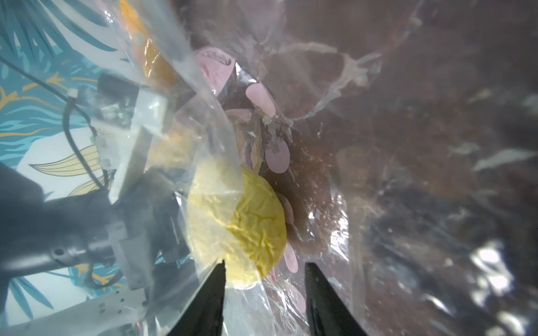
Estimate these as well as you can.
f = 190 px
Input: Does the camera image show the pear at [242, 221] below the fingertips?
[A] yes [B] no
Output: [B] no
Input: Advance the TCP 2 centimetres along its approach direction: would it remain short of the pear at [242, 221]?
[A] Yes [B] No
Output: [A] Yes
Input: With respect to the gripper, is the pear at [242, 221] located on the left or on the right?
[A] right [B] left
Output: [B] left
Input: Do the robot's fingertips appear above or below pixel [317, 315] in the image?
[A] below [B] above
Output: [B] above
